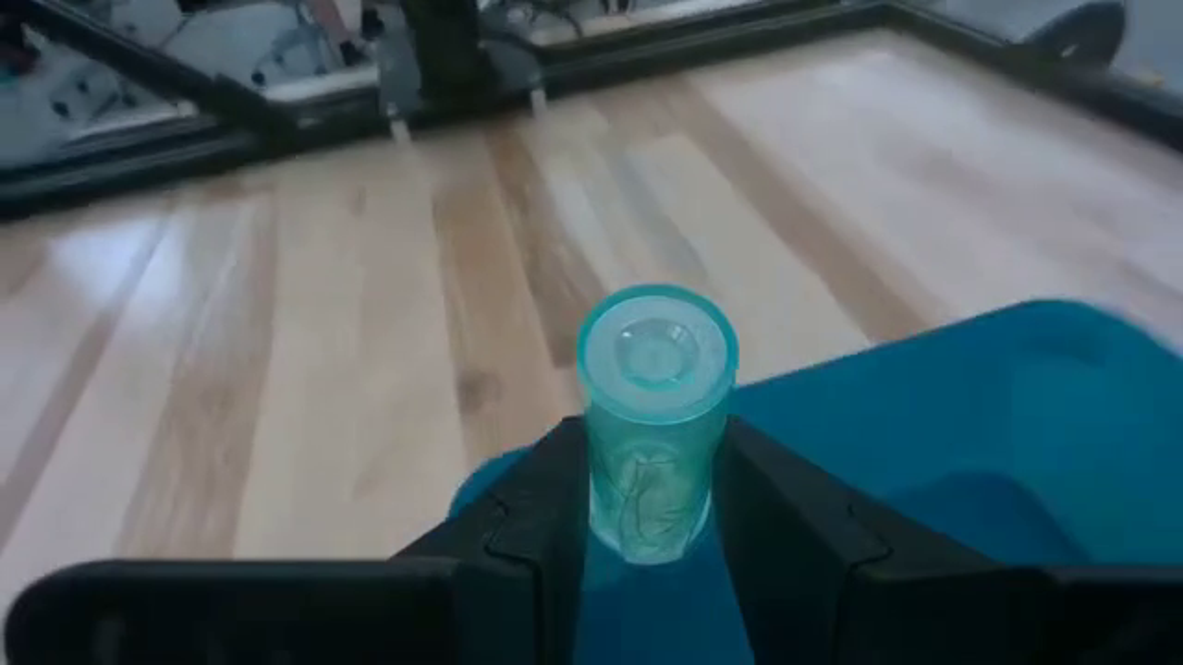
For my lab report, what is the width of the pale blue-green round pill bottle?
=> 0.8 inches.
